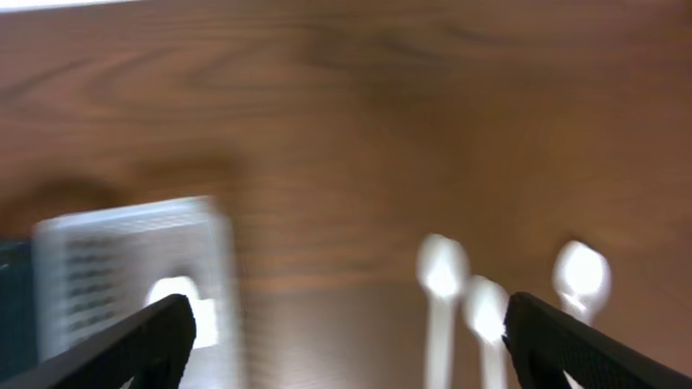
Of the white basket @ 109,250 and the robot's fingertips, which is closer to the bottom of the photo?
the robot's fingertips
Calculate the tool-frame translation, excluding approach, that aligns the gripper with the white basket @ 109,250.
23.1cm left, 12.2cm down
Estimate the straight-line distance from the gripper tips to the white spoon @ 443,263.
30.2cm
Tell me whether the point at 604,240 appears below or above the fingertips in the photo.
above
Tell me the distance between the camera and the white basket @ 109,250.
34.2cm
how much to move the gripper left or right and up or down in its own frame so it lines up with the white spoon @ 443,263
10.6cm right, 15.2cm down
